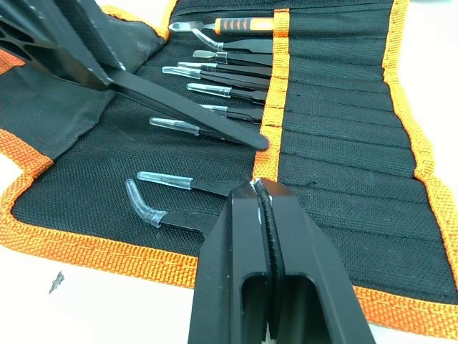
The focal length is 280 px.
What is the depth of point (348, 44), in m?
0.171
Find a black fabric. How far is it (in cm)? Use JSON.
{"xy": [347, 161], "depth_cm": 11.3}
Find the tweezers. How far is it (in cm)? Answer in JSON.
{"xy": [62, 42], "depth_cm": 9.1}
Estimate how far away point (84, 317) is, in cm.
8.5
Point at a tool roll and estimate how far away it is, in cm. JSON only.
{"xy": [338, 122], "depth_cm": 13.2}
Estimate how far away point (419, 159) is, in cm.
11.4
